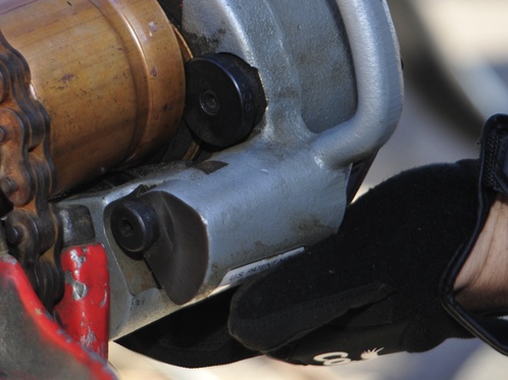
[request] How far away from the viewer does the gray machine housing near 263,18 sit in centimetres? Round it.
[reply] 84 cm
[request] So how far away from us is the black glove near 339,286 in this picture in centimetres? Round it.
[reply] 85 cm
